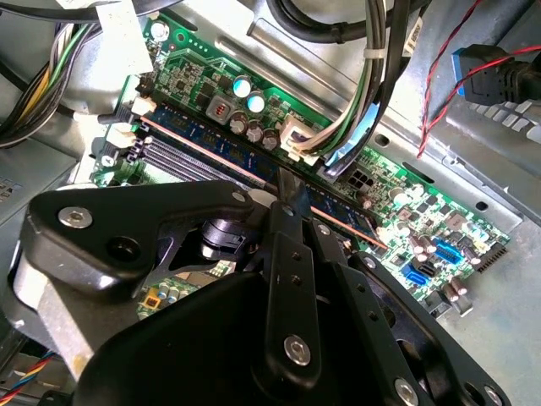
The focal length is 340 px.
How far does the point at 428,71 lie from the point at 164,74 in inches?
5.25

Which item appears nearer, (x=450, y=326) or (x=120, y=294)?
(x=120, y=294)

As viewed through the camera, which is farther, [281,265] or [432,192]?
[432,192]

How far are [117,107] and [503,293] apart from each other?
248 mm

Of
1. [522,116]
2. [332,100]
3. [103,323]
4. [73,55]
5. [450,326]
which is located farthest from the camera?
[450,326]

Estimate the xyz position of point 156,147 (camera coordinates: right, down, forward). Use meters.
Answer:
(-0.058, -0.028, 0.171)

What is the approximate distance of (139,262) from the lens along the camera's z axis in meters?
0.068

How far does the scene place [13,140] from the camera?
0.160 meters

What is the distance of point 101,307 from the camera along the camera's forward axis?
6.5 centimetres

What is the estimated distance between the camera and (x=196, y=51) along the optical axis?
155 mm

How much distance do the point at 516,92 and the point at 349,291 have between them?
0.100 metres

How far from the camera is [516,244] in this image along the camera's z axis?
0.213 m

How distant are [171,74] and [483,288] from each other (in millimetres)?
230

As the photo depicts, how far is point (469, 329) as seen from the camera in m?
0.215

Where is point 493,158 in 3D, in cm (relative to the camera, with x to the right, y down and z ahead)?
(9.3, -1.8, 13.7)

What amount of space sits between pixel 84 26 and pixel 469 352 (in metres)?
0.275

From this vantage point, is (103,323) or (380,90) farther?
(380,90)

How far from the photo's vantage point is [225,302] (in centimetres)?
7.5

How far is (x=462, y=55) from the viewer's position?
0.441 ft

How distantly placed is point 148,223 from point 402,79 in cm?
15.4

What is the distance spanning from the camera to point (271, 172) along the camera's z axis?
0.165 m

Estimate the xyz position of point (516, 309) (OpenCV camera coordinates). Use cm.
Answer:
(14.7, 6.3, 19.6)

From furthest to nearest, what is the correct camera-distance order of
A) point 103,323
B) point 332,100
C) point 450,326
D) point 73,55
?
point 450,326 → point 332,100 → point 73,55 → point 103,323
